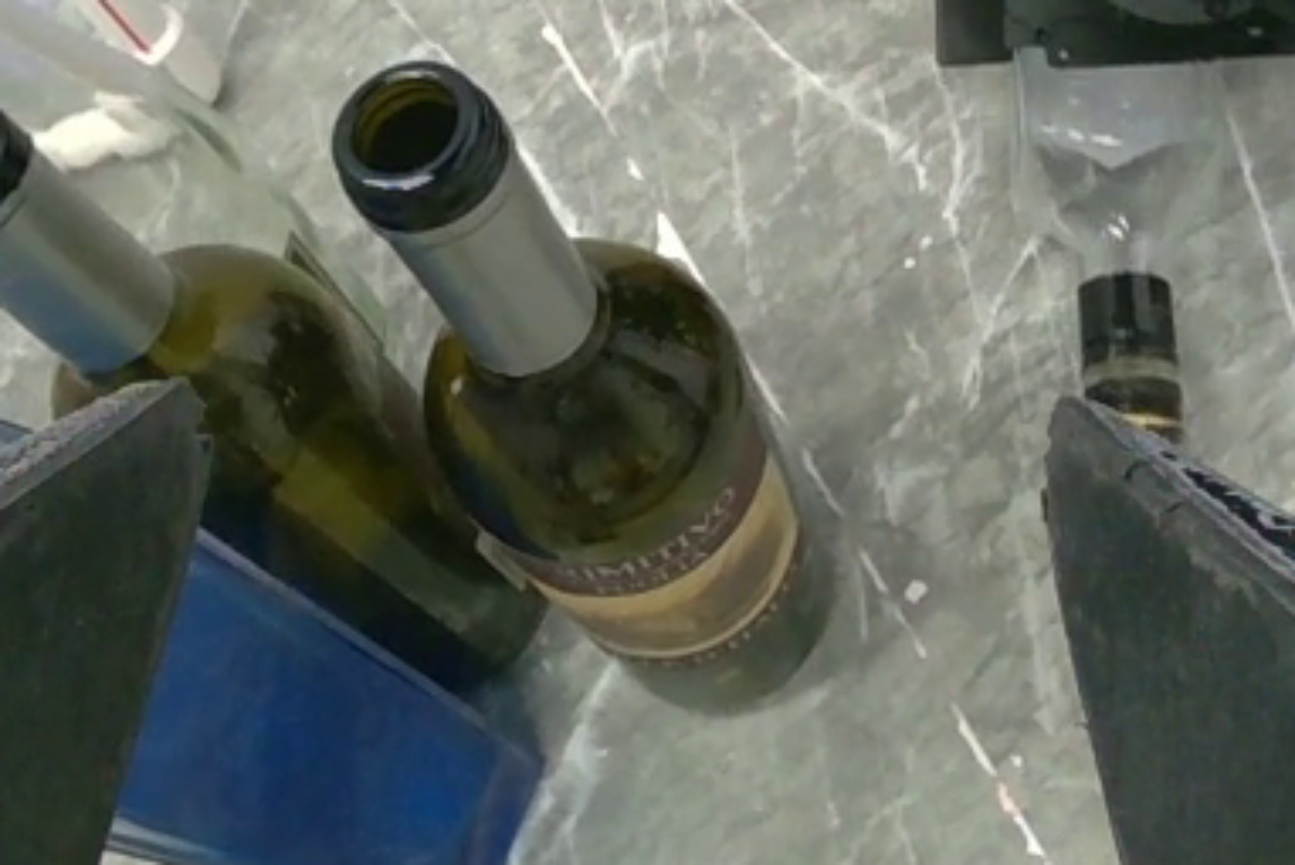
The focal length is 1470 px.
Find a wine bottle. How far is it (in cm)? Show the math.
Pixel: (598, 439)
Edges: (437, 452), (719, 311)
Size in pixels = sqrt((719 - 437)^2 + (452 - 311)^2) = 315 px
Actual size: about 7.0 cm
Distance from the camera = focal length * actual size / size in pixels = 1470 * 7.0 / 315 = 32.7 cm
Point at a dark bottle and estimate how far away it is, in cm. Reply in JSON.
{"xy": [211, 313], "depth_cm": 32.7}
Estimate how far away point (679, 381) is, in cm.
31.8
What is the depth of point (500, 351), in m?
0.285
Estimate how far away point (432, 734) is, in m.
0.392
